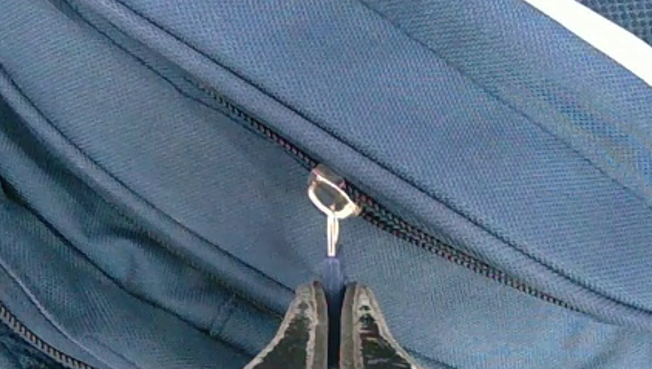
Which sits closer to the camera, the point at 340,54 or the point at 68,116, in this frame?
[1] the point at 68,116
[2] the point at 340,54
[2]
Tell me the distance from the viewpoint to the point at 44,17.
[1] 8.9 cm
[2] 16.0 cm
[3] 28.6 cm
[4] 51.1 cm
[2]
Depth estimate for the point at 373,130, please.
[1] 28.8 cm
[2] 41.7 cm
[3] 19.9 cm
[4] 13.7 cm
[4]
